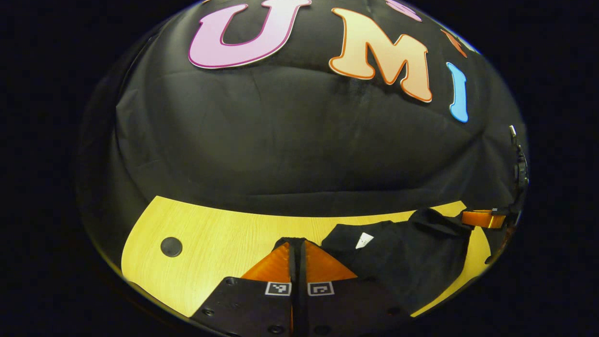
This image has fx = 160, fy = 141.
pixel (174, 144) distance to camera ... 31cm.
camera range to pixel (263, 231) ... 24cm.
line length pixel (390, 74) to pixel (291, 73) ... 23cm.
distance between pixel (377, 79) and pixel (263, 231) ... 42cm.
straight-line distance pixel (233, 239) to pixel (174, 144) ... 33cm.
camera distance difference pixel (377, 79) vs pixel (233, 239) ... 4cm.
